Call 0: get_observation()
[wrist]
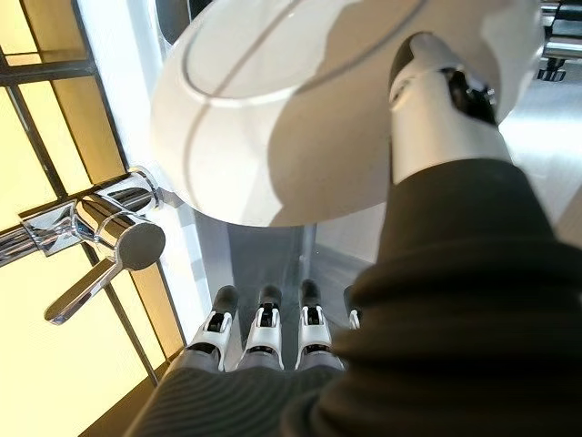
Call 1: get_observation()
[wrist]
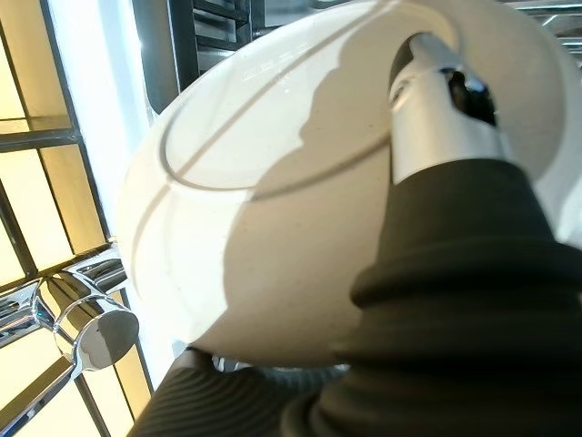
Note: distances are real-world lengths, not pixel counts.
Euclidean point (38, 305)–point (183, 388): 0.191 metres.
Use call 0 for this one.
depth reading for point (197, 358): 0.086 metres.
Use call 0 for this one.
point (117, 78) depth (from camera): 0.265 metres.
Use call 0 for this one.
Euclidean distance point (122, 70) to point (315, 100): 0.248 metres.
